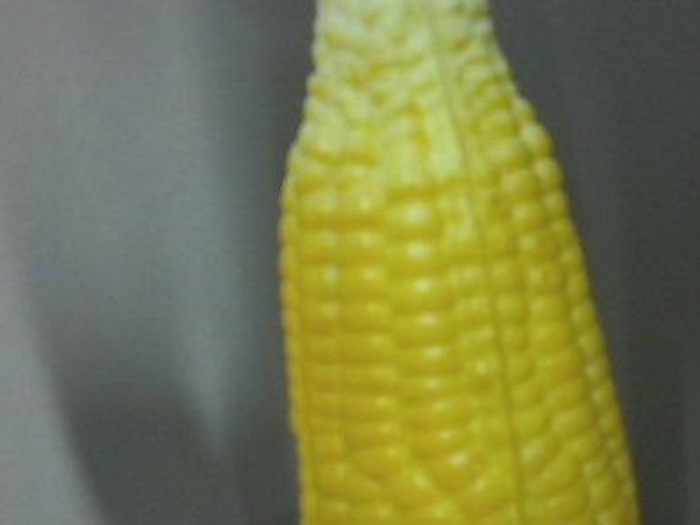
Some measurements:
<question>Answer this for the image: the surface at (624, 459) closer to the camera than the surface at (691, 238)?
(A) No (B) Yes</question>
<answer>(B) Yes</answer>
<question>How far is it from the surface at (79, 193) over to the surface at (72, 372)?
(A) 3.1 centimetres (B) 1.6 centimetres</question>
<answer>(A) 3.1 centimetres</answer>
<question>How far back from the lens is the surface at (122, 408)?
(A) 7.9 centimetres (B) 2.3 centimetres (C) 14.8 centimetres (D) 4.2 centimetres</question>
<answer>(C) 14.8 centimetres</answer>
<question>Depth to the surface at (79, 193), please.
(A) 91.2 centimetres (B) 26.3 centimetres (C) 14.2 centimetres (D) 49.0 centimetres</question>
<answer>(C) 14.2 centimetres</answer>
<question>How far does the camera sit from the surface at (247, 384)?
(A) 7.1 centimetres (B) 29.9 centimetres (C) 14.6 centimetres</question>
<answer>(C) 14.6 centimetres</answer>
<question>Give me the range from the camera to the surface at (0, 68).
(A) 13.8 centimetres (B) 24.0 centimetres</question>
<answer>(A) 13.8 centimetres</answer>
